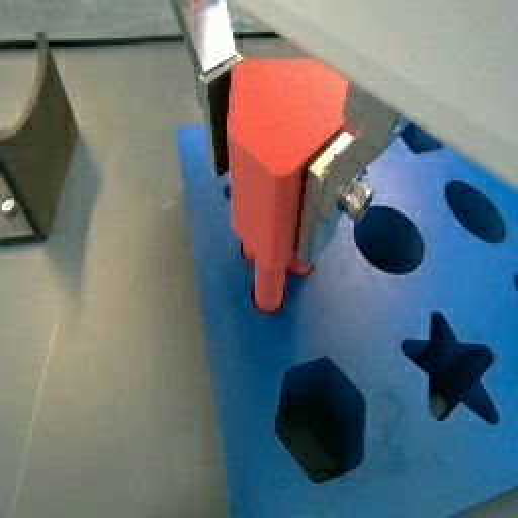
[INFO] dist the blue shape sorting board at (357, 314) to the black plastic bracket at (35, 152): 258 millimetres
